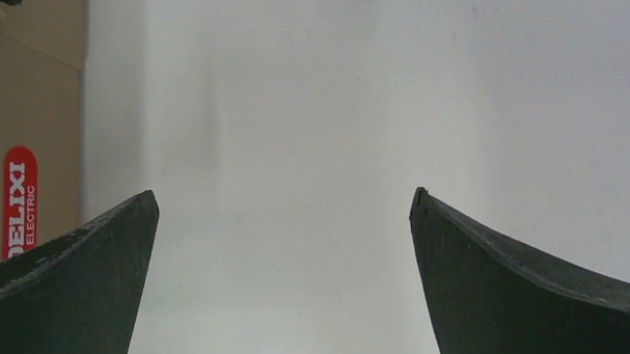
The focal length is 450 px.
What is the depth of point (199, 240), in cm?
30.0
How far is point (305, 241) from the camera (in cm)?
28.5
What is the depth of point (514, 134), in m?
0.268
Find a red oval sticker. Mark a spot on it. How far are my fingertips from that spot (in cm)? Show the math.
Where the fingertips would meet: pixel (283, 204), depth ~ 14.9 cm
Red oval sticker: pixel (20, 163), depth ~ 25.8 cm
Ahead = object depth - fingertip depth = 25.8 - 14.9 = 10.9 cm
Right of the fingertips ~ -15.4 cm
Down from the fingertips ~ -1.1 cm
Total distance = sqrt(ahead**2 + right**2 + down**2) = sqrt(10.9**2 + (-15.4)**2 + (-1.1)**2) = 18.9 cm
